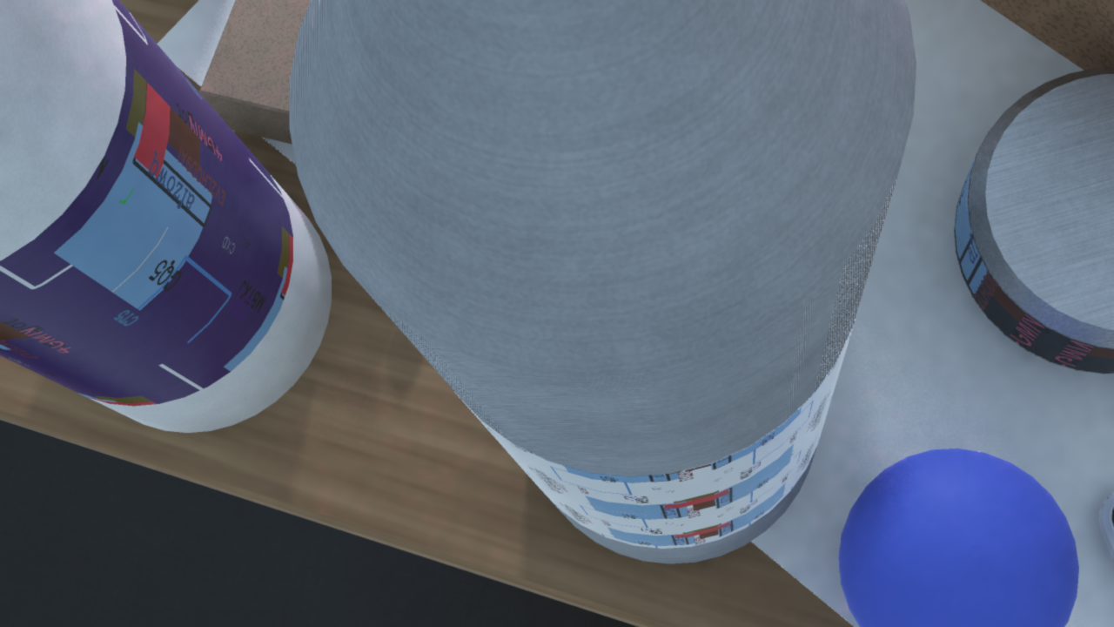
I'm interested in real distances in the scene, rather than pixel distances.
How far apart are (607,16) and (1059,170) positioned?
0.278 metres

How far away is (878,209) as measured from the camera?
0.580ft

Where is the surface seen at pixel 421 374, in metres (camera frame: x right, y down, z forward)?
(-0.043, 0.019, 0.426)

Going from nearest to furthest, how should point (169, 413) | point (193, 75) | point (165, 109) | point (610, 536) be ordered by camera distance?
point (165, 109)
point (610, 536)
point (169, 413)
point (193, 75)

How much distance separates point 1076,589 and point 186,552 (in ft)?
3.177

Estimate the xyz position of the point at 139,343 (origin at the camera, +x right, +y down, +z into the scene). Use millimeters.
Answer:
(-107, 8, 345)

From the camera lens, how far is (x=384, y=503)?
1.363 ft

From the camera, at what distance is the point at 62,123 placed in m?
0.268

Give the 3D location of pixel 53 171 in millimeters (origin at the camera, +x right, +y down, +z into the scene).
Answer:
(-102, -29, 272)

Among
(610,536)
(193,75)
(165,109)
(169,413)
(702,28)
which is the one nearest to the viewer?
(702,28)

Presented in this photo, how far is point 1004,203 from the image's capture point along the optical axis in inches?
14.91

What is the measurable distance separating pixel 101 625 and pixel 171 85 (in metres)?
0.966

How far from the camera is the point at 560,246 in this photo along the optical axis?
160mm

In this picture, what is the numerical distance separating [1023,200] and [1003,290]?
2.6 centimetres

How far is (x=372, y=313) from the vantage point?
1.422 ft

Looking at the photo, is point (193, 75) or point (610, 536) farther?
point (193, 75)

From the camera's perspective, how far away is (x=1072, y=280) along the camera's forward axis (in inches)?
14.57

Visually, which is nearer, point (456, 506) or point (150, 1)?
point (456, 506)

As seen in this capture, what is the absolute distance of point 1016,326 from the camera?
0.386 meters

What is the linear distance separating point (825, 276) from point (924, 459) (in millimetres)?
192

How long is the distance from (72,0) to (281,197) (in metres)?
0.138

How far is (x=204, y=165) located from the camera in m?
0.333

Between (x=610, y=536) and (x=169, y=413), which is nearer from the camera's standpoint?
(x=610, y=536)
